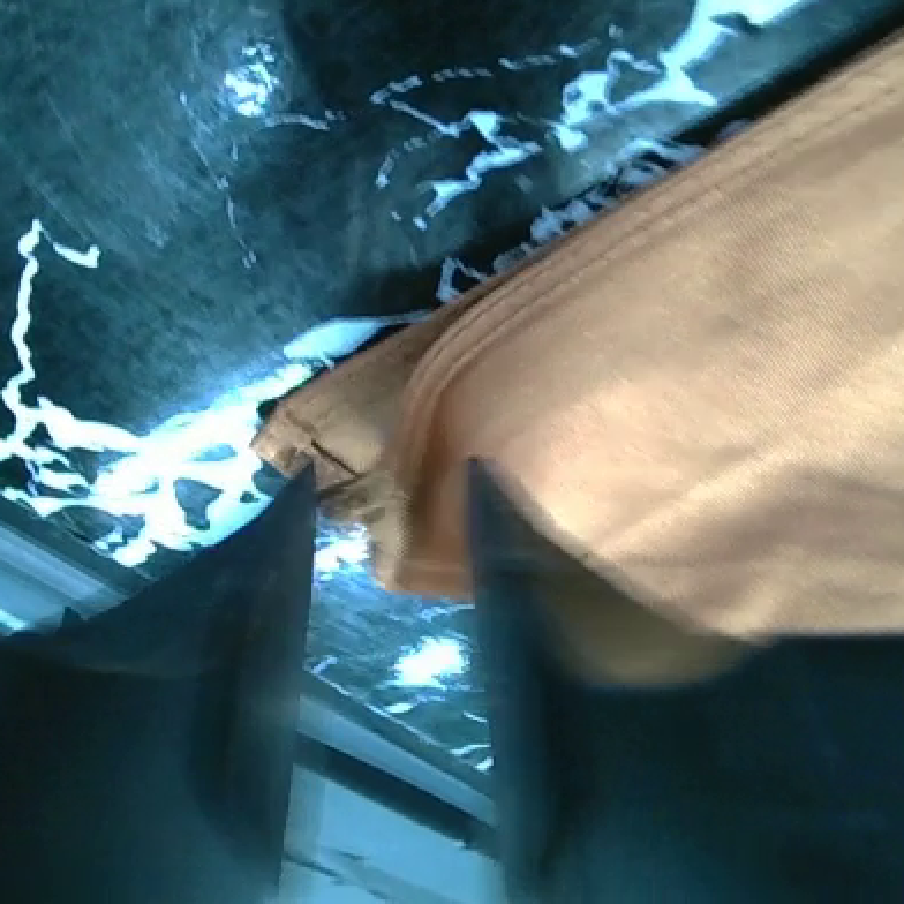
How much lateral travel brings the tool tip in line with the large orange-brown soft cloth napkin located at (815, 390)?

right 2.7 inches

How far is the large orange-brown soft cloth napkin located at (815, 390) from where the picture was taken?

~5.7 inches

